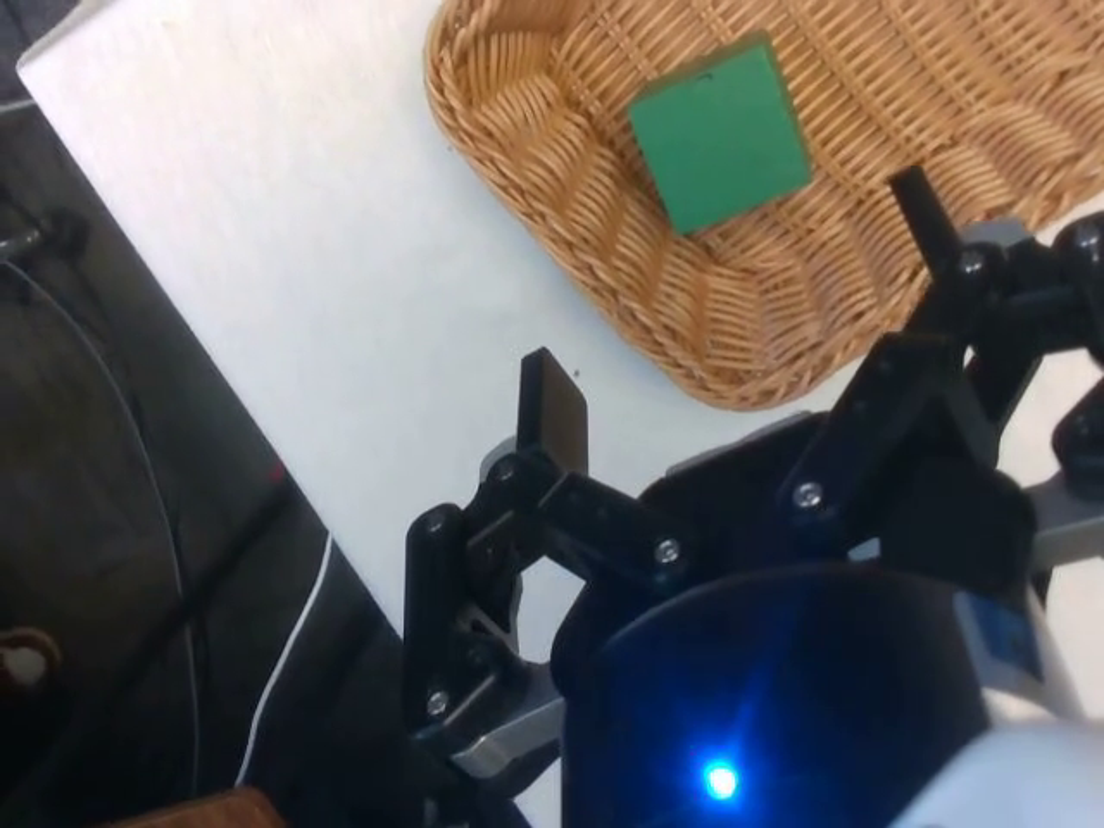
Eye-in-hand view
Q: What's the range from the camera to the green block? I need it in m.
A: 0.360 m
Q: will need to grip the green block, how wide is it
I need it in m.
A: 0.052 m
